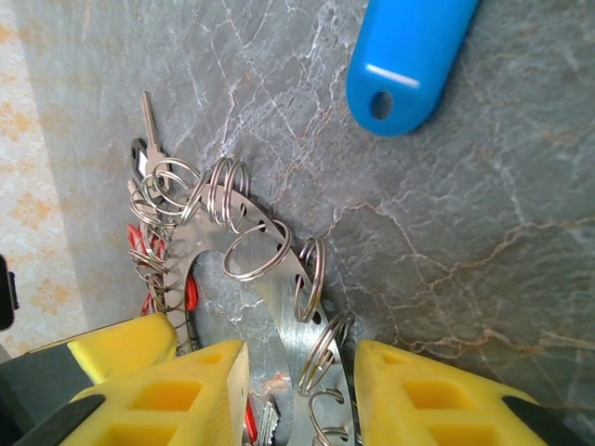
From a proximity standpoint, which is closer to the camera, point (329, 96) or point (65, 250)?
point (329, 96)

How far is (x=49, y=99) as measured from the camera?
42.8 cm

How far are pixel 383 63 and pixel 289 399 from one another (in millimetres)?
115

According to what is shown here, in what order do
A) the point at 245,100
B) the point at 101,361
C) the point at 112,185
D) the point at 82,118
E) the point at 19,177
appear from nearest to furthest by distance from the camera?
the point at 245,100
the point at 101,361
the point at 112,185
the point at 82,118
the point at 19,177

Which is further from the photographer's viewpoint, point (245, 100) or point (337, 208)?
point (245, 100)

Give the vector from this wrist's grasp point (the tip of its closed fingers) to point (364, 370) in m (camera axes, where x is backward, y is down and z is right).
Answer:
(0.013, -0.002, 0.014)

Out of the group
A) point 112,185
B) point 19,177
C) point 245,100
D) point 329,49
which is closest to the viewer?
point 329,49

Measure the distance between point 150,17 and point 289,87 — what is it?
0.347 feet

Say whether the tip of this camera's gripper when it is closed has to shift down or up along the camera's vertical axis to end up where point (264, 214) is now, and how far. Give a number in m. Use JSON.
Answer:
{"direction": "up", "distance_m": 0.037}

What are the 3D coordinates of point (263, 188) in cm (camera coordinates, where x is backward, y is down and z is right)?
(-11.8, -1.0, -1.2)

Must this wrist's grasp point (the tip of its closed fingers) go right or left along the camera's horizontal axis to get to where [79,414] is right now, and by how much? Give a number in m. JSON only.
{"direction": "left", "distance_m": 0.036}

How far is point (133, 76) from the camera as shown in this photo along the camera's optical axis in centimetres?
19.3

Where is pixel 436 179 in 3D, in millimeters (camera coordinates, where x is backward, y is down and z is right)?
(-72, -8, 27)

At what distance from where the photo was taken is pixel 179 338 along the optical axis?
199 mm

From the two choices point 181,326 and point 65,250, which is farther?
point 65,250

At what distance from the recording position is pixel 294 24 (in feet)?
0.308

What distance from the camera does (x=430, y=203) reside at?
74 millimetres

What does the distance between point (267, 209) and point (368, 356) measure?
5.8 cm

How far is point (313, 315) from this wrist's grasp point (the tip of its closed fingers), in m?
0.016

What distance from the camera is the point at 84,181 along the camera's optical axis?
1.161 feet

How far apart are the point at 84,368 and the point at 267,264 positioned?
97 millimetres

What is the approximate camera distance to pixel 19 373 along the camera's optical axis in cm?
15.0

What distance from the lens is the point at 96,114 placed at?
0.269m

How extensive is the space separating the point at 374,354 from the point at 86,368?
0.130m

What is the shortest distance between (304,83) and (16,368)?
16.4 cm

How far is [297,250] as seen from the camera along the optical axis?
0.111 m

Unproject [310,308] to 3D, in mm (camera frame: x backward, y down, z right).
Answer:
(-106, 26, 3)
